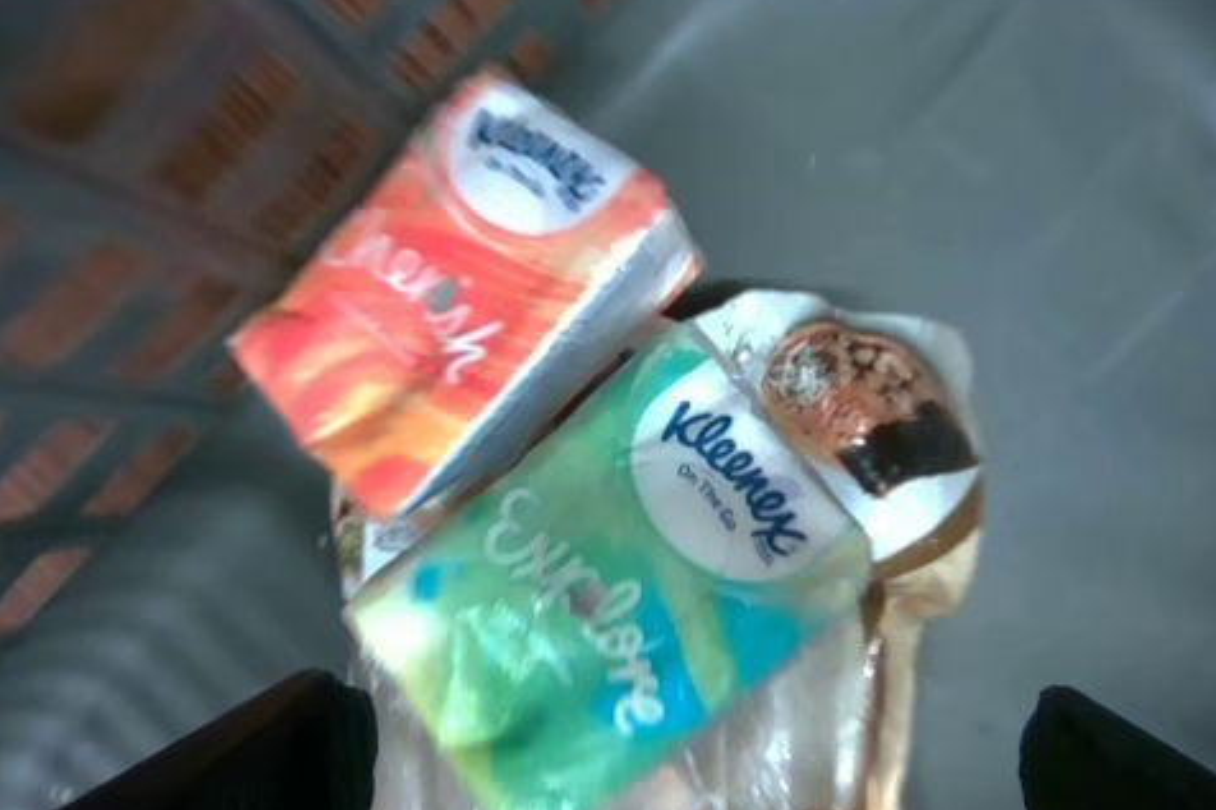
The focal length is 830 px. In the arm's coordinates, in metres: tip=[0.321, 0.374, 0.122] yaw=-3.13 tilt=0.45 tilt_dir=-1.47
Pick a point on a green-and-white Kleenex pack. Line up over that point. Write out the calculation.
Green-and-white Kleenex pack: pixel (627, 581)
Where the gripper would land: (698, 641)
Offset right in the image ≈ -0.011 m
Offset up in the image ≈ 0.009 m
Image right, in the arm's axes = (cos(yaw), sin(yaw)) = (cos(-3.13), sin(-3.13)) = (-1.000, -0.012)
Image up, in the arm's axes = (-sin(yaw), cos(yaw)) = (0.012, -1.000)
Move = offset right × image right + offset up × image up = -0.011 × (-1.000, -0.012) + 0.009 × (0.012, -1.000) = (0.011, -0.009) m
New position = tip + move = (0.321, 0.374) + (0.011, -0.009) = (0.332, 0.365) m
Length of the move = √(0.011² + (-0.009)²) = 0.014 m
Already lined up (within 0.02 m)? 0.014 < 0.02, so yes
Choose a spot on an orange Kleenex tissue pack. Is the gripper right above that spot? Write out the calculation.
Orange Kleenex tissue pack: pixel (514, 249)
Where the gripper would land: (698, 641)
Offset right in the image ≈ -0.034 m
Offset up in the image ≈ 0.064 m
Image right, in the arm's axes = (cos(yaw), sin(yaw)) = (cos(-3.13), sin(-3.13)) = (-1.000, -0.012)
Image up, in the arm's axes = (-sin(yaw), cos(yaw)) = (0.012, -1.000)
Move = offset right × image right + offset up × image up = -0.034 × (-1.000, -0.012) + 0.064 × (0.012, -1.000) = (0.035, -0.064) m
New position = tip + move = (0.321, 0.374) + (0.035, -0.064) = (0.356, 0.310) m
Length of the move = √(0.035² + (-0.064)²) = 0.073 m
Lined up (within 0.02 m)? 0.073 ≥ 0.02, so no
